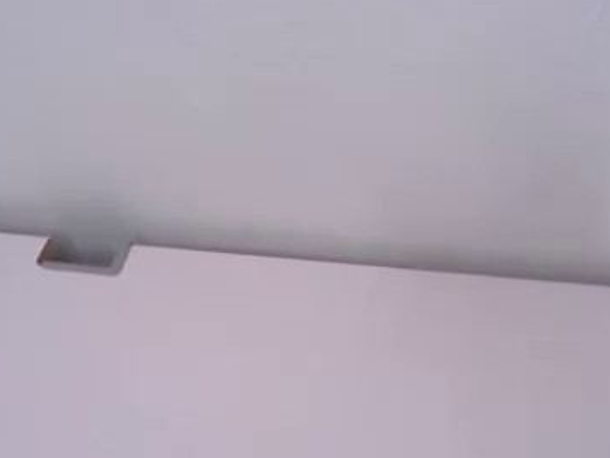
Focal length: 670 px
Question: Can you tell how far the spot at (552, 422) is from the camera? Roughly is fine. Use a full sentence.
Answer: Relative to the camera, the spot at (552, 422) sits at a depth of 40 cm.

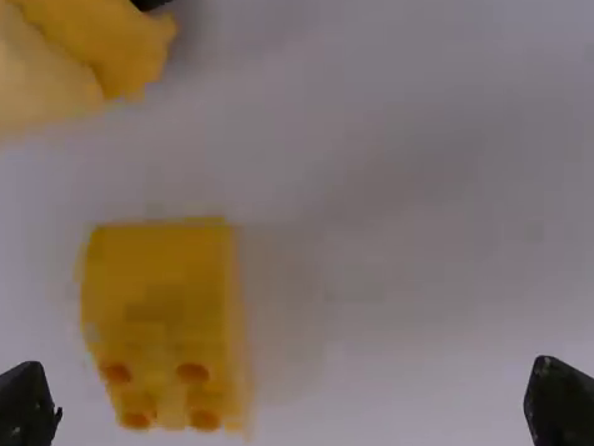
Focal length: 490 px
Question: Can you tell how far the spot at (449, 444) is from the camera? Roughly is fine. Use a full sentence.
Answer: Relative to the camera, the spot at (449, 444) sits at a depth of 16 cm.

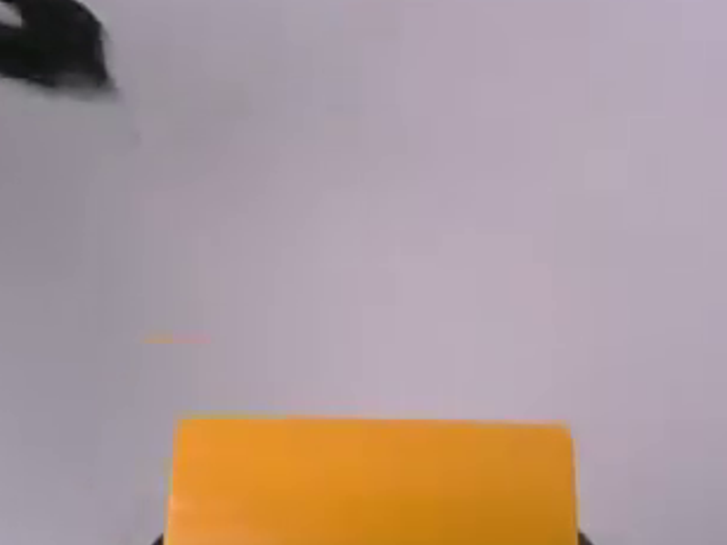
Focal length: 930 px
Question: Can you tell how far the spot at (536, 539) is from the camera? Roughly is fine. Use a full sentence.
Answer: Relative to the camera, the spot at (536, 539) sits at a depth of 7 cm.

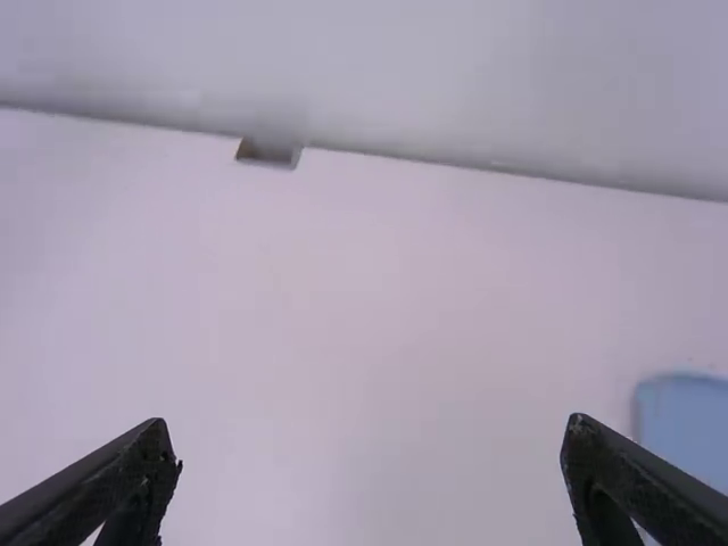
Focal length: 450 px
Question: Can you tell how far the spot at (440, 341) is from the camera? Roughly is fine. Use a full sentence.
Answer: Relative to the camera, the spot at (440, 341) sits at a depth of 37 cm.

